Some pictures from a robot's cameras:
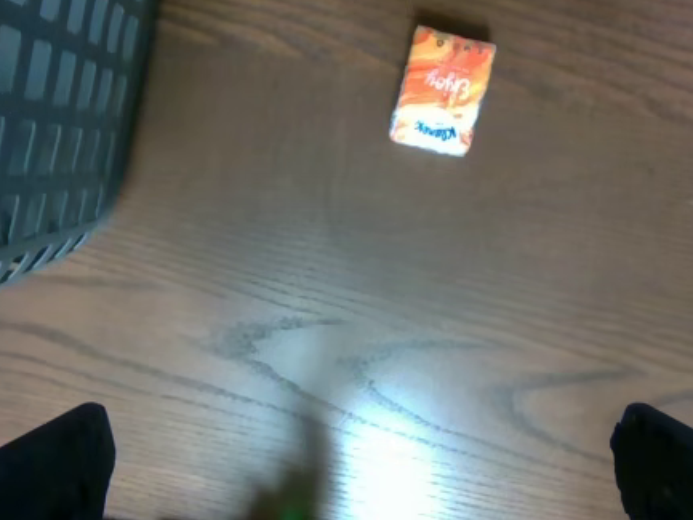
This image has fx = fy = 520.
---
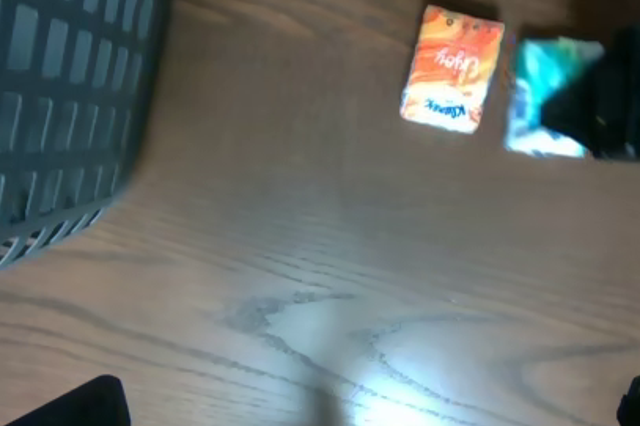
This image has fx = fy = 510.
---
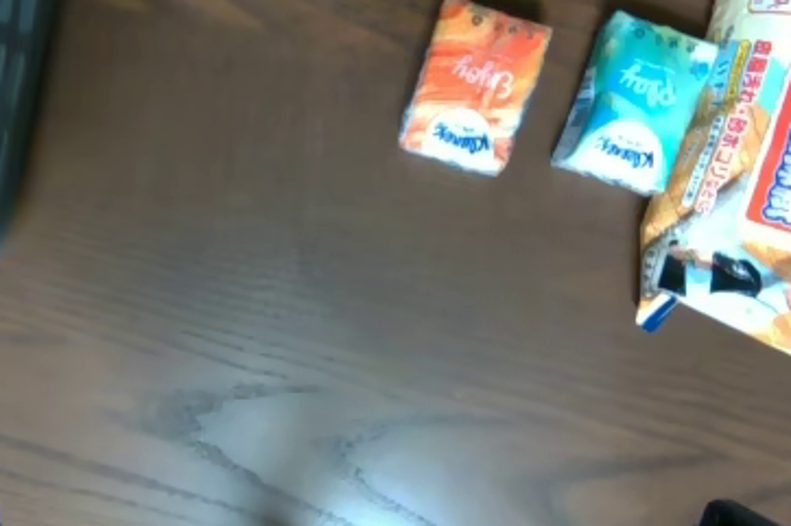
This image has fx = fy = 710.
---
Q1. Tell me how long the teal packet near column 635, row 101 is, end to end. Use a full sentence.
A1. The longest visible dimension of the teal packet near column 635, row 101 is 0.075 m.

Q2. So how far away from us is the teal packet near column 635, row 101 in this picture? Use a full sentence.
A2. Looking through the camera, the teal packet near column 635, row 101 is about 0.326 m away.

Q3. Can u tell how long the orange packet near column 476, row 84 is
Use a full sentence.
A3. Judging from the image, the orange packet near column 476, row 84 is about 0.073 m long.

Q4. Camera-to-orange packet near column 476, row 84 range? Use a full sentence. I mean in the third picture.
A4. The orange packet near column 476, row 84 lies at roughly 0.332 m from the camera.

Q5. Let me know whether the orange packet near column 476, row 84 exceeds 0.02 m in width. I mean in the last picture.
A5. yes

